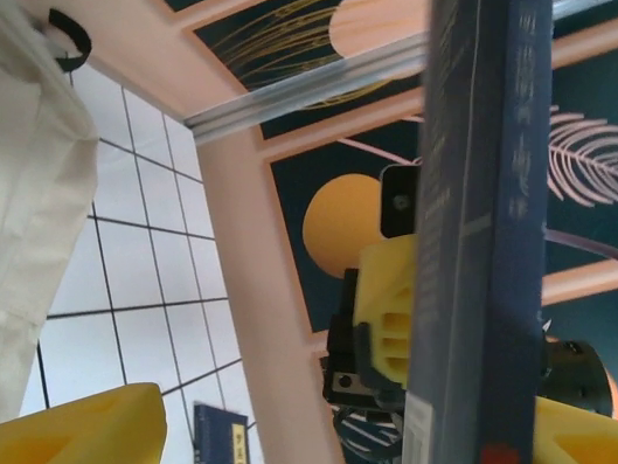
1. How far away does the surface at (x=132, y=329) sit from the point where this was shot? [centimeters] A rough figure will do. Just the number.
49
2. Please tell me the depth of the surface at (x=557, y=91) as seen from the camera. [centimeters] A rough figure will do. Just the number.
71
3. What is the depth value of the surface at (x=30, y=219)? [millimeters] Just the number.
357
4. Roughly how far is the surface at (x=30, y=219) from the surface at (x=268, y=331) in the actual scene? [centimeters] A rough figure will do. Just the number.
49
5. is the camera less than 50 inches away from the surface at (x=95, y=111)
Yep
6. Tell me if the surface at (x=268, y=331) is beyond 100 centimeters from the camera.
Nope
